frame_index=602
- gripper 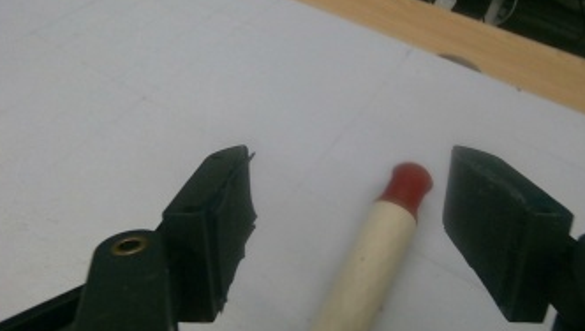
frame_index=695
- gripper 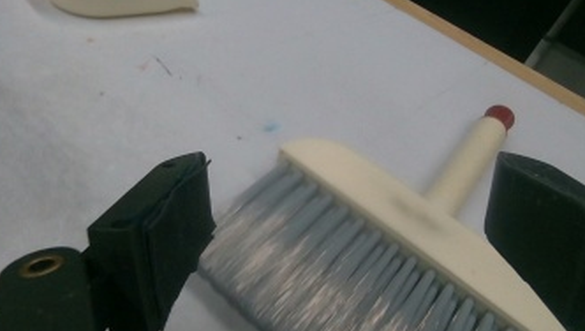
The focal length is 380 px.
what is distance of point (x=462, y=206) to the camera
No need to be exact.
Point (x=462, y=206) sits about 22 cm away.
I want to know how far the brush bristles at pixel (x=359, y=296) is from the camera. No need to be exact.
It's about 15 cm away.
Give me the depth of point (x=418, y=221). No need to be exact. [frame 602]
Point (x=418, y=221) sits about 20 cm away.
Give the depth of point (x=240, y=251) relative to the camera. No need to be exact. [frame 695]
Estimated at 16 cm.
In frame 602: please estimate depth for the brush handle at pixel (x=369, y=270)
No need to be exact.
About 16 cm from the camera.
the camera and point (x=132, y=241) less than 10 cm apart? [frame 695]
Yes.
